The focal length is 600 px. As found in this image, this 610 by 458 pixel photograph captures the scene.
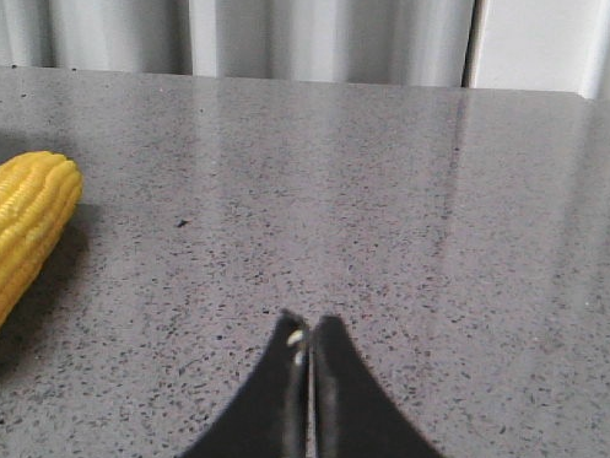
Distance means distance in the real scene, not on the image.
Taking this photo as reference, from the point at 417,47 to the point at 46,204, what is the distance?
47.5 cm

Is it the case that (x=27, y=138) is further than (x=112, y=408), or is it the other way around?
(x=27, y=138)

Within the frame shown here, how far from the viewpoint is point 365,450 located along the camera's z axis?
72 millimetres

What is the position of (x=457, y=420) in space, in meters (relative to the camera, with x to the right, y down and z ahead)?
(0.056, 0.070, 0.225)

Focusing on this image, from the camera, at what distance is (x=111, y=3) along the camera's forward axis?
0.62 meters

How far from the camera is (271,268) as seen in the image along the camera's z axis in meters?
0.31

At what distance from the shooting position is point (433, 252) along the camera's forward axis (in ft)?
1.10

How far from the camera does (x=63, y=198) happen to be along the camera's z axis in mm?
308

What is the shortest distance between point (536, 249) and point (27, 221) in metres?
0.26

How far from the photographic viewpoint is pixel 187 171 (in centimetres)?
42.0

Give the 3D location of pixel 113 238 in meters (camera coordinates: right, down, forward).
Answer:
(-0.104, 0.005, 0.331)

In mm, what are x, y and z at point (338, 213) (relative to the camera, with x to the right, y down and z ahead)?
(21, -10, 371)

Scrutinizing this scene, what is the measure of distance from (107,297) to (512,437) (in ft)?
0.60

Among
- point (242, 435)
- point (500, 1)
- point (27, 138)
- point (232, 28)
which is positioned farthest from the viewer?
point (232, 28)

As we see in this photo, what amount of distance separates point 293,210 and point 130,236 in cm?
9.8

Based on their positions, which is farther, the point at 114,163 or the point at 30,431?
the point at 114,163

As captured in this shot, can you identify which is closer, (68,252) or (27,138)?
(68,252)

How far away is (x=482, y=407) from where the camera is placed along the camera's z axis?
0.23 meters

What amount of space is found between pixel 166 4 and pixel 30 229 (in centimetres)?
44.8

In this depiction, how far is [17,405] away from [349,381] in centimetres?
17.8

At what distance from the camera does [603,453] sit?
214 millimetres

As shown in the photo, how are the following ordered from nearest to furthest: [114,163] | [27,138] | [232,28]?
[114,163] < [27,138] < [232,28]

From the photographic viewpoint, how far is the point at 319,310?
0.921 feet
